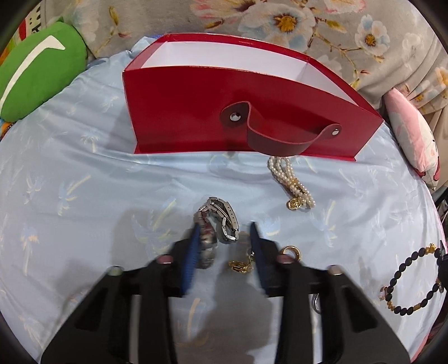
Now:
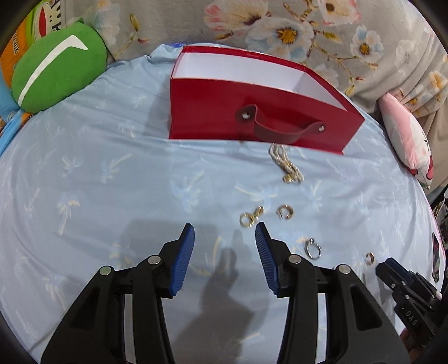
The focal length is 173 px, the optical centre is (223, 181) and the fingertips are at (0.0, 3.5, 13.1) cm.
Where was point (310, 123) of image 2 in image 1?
[322, 128]
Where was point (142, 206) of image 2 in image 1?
[98, 251]
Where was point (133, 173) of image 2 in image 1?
[89, 204]
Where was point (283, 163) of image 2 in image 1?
[287, 181]
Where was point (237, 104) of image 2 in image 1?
[223, 100]
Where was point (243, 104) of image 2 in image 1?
[231, 101]
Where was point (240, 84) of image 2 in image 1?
[227, 72]
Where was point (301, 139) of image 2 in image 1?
[309, 146]
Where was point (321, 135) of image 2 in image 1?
[333, 139]
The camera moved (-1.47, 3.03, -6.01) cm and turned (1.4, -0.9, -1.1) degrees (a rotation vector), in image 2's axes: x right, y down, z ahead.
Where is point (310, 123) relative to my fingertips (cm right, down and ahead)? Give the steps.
Match in image 1: (322, 128)
Lens distortion: large, but it mostly cancels out here
Corrected for the turn = (322, 128) rotated by (-1.4, 0.9, 1.1) degrees = (326, 134)
Disparity in x = 326 - 310 = 16 px
Pixels from centre = 326 - 223 = 103 px
Depth = (focal length · move right - pixels from centre · move ahead) / disparity = (173 · (-1.47) - 103 · (-6.01)) / 16 = (-254.31 - (-619.03)) / 16 = 364.72 / 16 = 22.8 cm
Right of the camera ≈ 13.0 cm
Down from the camera ≈ -8.8 cm
From the fingertips = (right, down, depth) - fingertips = (13.0, -8.8, 22.8) - (0.0, 3.5, 13.1) = (13.0, -12.3, 9.7) cm
Between the fingers? no
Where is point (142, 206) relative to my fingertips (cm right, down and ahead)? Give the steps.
Match in image 1: (98, 251)
Lens distortion: too large to triangulate
Depth ≈ 16.1 cm
Right of the camera ≈ -8.3 cm
Down from the camera ≈ 2.5 cm
From the fingertips = (right, down, depth) - fingertips = (-8.3, 2.5, 16.1) - (0.0, 3.5, 13.1) = (-8.3, -1.0, 3.0) cm
Between the fingers? no
